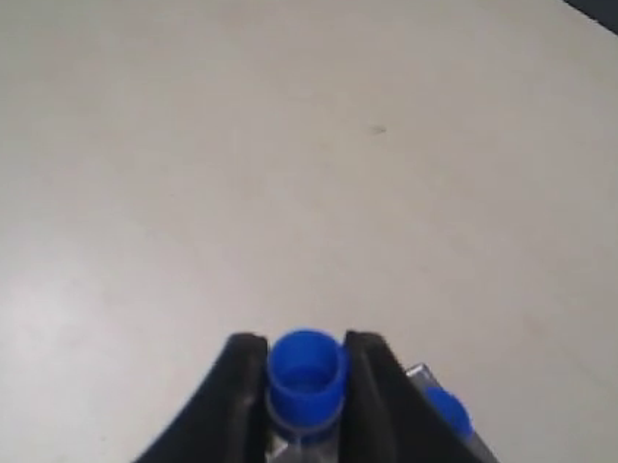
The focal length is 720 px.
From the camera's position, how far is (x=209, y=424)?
0.088m

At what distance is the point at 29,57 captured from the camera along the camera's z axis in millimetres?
436

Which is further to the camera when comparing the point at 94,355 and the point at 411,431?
the point at 94,355

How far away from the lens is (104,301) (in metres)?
0.305

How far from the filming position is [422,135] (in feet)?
1.293

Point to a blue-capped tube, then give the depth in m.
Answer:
(307, 377), 0.109 m

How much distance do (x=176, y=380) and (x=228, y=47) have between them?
0.244 metres

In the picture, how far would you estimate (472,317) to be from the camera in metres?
0.305

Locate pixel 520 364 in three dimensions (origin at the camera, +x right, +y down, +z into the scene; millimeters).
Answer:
(84, 53, 290)

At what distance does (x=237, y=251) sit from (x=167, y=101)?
0.413 feet

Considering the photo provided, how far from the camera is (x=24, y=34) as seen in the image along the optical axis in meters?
0.455

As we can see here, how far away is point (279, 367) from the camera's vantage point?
0.107 metres

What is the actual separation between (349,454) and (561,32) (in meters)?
0.441

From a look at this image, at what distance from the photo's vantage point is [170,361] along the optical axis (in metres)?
0.286

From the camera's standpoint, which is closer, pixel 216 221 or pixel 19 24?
pixel 216 221

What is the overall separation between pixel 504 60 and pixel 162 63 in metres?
0.213

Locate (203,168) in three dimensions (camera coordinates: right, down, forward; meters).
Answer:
(-0.054, -0.032, 0.367)
